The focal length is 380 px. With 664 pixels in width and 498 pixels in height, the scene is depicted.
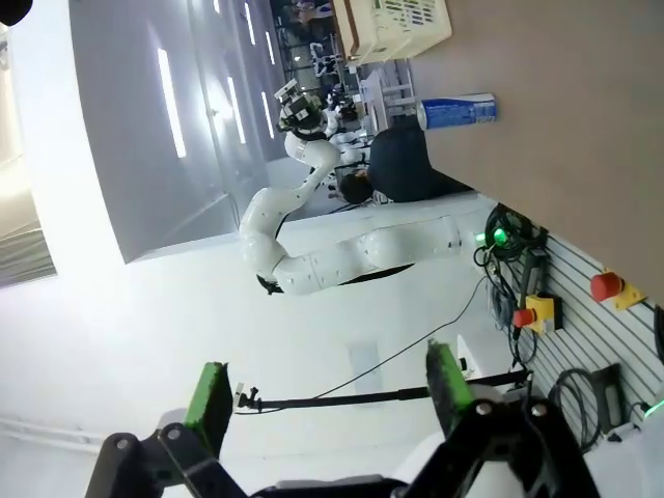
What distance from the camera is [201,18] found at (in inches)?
147.80

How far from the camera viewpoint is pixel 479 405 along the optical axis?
0.097m

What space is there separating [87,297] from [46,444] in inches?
79.21

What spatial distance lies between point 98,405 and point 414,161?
3.050m

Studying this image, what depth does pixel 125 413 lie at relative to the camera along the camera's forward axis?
2.507 metres

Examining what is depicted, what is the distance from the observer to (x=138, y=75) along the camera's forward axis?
2452 mm

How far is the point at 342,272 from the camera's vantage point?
3.301 ft

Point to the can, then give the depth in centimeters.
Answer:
[455, 110], 54.9 centimeters

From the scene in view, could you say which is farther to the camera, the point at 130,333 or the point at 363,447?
the point at 363,447

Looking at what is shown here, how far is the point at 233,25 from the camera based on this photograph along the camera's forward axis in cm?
492.7

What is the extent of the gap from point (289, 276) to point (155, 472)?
0.930 meters

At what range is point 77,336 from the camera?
2.294 metres

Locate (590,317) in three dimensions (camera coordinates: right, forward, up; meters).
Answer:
(0.486, 0.573, -0.116)

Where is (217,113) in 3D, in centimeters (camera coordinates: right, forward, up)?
(-140.4, 420.6, 175.2)

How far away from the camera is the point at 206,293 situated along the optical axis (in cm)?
217.0

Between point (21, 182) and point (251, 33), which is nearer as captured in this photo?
point (21, 182)

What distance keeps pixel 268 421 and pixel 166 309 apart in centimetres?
107.3

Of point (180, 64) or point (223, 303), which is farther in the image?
point (180, 64)
